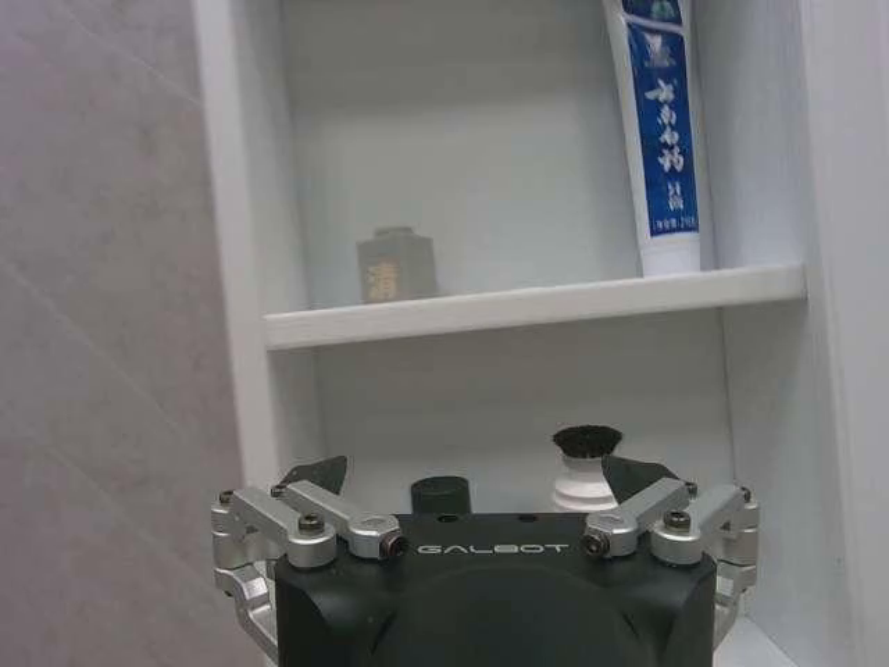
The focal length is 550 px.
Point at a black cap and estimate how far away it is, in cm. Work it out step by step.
Pixel: (434, 493)
Opposite edges: (411, 495), (468, 495)
Apparent size = 468 - 411 = 57 px
True size ≈ 3.2 cm
Distance = focal length * true size / apparent size = 550 * 3.2 / 57 = 30.9 cm
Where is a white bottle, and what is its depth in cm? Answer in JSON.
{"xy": [581, 489], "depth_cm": 27.7}
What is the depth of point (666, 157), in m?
0.307
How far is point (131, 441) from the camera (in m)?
0.365
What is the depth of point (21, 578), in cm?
36.6
